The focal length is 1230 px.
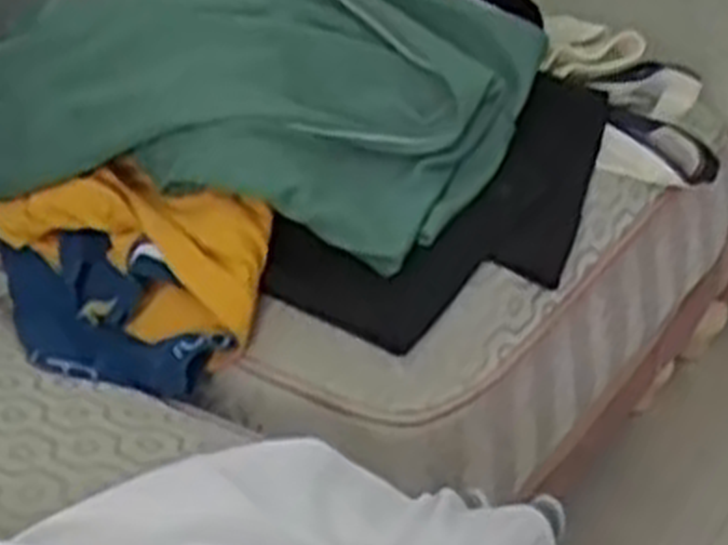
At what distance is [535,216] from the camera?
3.030 ft

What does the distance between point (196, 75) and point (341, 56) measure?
0.386 feet

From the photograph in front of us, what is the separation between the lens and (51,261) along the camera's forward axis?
3.046 ft

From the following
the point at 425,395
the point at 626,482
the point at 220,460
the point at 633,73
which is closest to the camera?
the point at 220,460

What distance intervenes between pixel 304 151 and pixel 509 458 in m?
0.265

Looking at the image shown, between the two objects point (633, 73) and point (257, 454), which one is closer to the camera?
point (257, 454)

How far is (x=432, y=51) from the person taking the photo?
91.7 cm

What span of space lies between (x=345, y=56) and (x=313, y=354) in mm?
235

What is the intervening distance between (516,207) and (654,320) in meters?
0.210

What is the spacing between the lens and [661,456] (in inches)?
47.34

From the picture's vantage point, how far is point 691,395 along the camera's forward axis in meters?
1.266

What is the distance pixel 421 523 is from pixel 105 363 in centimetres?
27.6

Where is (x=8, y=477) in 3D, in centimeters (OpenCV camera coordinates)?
(-21.1, 12.2, 75.5)

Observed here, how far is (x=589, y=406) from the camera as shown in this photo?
974mm

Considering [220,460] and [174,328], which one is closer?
[220,460]

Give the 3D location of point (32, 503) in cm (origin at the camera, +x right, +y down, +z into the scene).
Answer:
(-19.1, 13.4, 73.2)

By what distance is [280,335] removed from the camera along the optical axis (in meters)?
0.869

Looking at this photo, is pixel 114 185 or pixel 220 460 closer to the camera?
pixel 220 460

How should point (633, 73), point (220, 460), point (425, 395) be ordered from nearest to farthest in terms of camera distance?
1. point (220, 460)
2. point (425, 395)
3. point (633, 73)

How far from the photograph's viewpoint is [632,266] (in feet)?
3.270

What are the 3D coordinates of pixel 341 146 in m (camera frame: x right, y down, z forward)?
(-0.016, -0.093, 0.904)

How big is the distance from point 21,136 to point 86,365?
0.594 ft

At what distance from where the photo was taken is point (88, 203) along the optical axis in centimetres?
91.7
